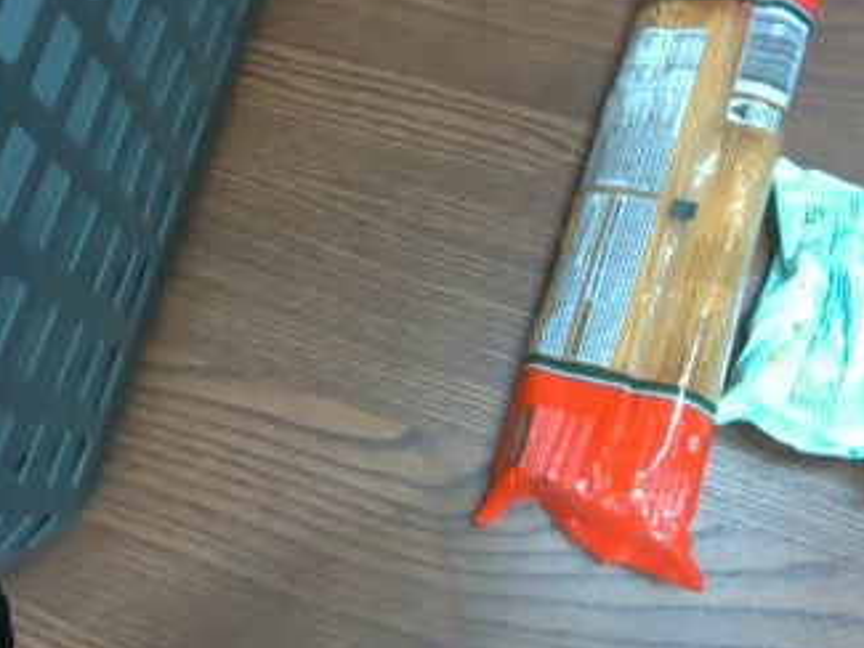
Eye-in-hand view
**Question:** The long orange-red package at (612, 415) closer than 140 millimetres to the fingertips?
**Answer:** Nope.

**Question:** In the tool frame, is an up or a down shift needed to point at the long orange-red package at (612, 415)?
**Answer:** Down.

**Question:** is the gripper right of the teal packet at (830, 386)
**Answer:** Nope.

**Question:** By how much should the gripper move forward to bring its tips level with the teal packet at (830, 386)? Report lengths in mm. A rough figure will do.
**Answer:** Around 217 millimetres.

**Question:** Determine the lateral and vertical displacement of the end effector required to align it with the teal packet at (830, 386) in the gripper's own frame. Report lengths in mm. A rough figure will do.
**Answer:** Right by 148 millimetres; down by 101 millimetres.

